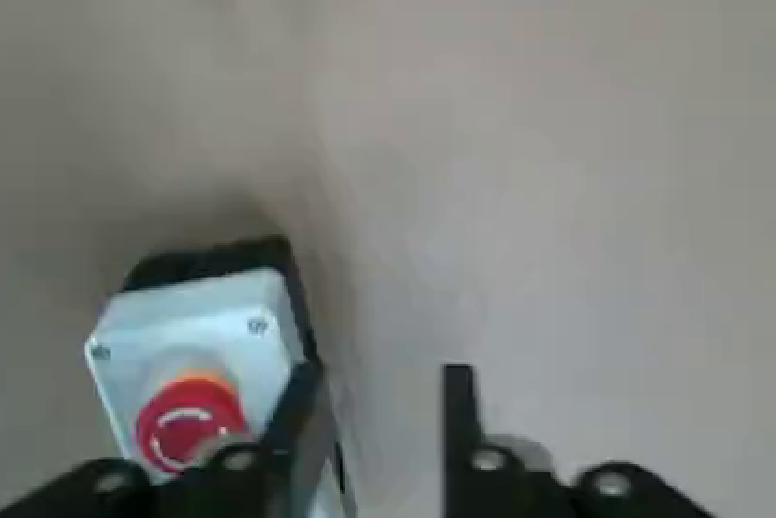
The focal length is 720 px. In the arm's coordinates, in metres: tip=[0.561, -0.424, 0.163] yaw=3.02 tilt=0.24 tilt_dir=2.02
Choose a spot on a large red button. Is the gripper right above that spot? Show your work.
Large red button: at (184, 427)
Spot straight below the gripper: (359, 161)
Error right in the image ≈ -0.065 m
Error up in the image ≈ -0.062 m
Image right, in the arm's axes = (cos(yaw), sin(yaw)) = (cos(3.02), sin(3.02)) = (-0.993, 0.121)
Image up, in the arm's axes = (-sin(yaw), cos(yaw)) = (-0.121, -0.993)
Move = error right × image right + error up × image up = -0.065 × (-0.993, 0.121) + (-0.062) × (-0.121, -0.993) = (0.072, 0.054) m
Target = tip + move = (0.561, -0.424) + (0.072, 0.054) = (0.633, -0.370) m
Length of the move = √(0.072² + 0.054²) = 0.090 m
Lined up (within 0.02 m)? 0.090 ≥ 0.02, so no
